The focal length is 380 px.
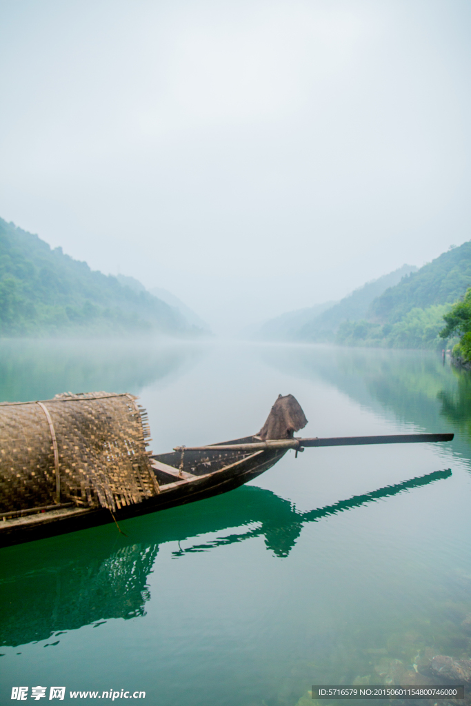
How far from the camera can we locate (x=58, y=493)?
477cm

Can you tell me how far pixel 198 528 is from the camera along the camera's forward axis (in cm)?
596

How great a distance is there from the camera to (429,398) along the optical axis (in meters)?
18.1

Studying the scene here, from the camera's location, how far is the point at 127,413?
5660 mm

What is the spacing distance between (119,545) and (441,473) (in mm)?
6998

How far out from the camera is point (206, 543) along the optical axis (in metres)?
5.55

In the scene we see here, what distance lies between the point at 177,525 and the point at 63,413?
99.2 inches

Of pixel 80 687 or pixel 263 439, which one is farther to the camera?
pixel 263 439

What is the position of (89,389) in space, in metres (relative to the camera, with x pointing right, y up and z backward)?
(-6.77, -1.72, -17.64)

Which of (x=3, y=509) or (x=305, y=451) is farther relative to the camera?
(x=305, y=451)

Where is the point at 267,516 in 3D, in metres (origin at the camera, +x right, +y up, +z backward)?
(0.55, -2.80, -6.52)

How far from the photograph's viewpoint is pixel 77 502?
15.6 feet

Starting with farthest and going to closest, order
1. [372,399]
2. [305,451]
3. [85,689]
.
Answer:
[372,399] → [305,451] → [85,689]

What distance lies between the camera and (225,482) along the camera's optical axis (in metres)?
6.41

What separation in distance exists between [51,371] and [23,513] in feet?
68.1

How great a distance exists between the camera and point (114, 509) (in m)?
4.87

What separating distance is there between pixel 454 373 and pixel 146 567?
30.6m

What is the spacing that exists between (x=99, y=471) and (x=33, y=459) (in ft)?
2.67

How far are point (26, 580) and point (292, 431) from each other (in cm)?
446

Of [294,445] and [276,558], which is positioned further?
[294,445]

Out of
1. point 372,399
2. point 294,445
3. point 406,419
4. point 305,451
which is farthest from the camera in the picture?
point 372,399

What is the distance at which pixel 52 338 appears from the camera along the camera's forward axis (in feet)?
228

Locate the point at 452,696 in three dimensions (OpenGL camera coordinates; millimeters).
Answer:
(1853, -2935, -3246)
